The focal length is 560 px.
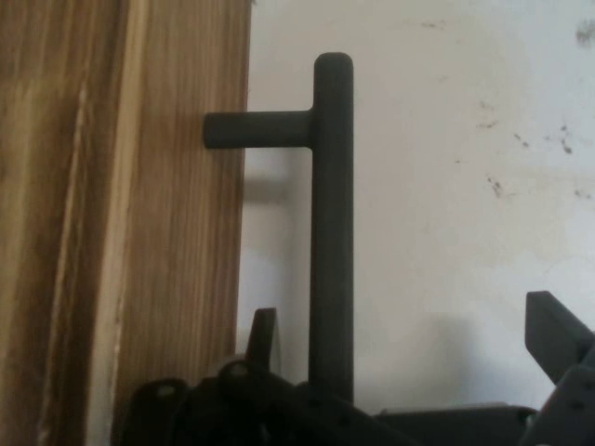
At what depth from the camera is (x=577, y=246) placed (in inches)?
9.46

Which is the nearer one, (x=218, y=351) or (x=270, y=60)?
(x=218, y=351)

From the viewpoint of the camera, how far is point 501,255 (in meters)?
0.244

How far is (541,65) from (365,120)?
0.083 meters

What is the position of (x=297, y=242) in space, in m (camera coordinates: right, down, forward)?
(-0.001, 0.009, 0.261)

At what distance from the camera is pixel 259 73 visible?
0.284 meters

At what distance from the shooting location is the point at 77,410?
0.426 feet

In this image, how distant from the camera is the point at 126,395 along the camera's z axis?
0.475 ft

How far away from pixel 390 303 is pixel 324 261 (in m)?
0.073

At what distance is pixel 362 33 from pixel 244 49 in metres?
0.058

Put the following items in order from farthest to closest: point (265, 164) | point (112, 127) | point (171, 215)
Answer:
point (265, 164) > point (171, 215) > point (112, 127)

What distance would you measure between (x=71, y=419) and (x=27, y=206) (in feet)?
0.166

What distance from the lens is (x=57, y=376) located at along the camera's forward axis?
5.04 inches

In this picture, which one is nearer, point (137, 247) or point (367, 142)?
point (137, 247)

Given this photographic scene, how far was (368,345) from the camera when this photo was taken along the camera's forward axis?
0.244 metres

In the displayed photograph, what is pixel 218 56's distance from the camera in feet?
0.756

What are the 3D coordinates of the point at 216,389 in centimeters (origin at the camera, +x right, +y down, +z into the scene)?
(-1.8, 3.7, 12.6)

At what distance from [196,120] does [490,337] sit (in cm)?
14.9

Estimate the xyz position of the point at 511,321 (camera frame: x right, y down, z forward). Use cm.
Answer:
(9.0, 4.2, 23.8)

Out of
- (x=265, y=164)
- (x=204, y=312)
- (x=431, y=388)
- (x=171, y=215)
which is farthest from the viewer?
(x=265, y=164)

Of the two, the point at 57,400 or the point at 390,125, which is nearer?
the point at 57,400

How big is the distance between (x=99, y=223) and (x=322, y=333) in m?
0.078

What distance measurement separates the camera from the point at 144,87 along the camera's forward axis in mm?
159
